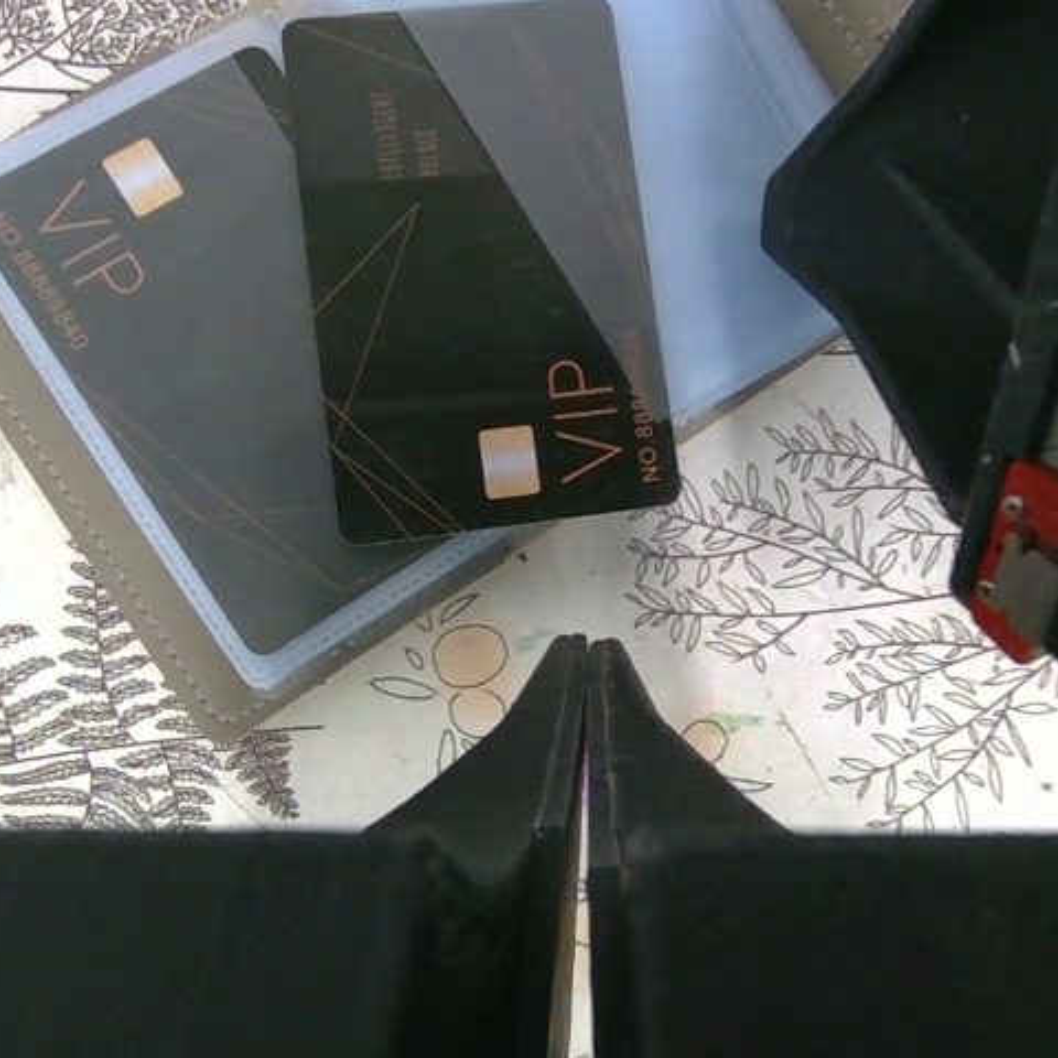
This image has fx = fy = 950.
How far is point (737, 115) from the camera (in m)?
0.153
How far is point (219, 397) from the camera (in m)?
0.148
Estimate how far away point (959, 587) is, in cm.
8.9
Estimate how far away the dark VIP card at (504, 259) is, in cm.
14.8
